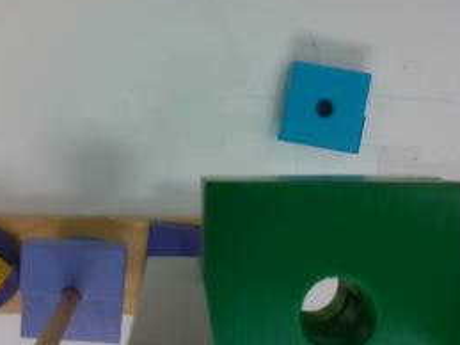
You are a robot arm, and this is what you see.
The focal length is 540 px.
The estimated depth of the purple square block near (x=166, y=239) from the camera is 46.8 centimetres.
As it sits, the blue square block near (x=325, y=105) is 2.5 centimetres tall.
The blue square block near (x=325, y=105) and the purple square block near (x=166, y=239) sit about 18.2 centimetres from each other.
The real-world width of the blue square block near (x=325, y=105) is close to 6.6 centimetres.
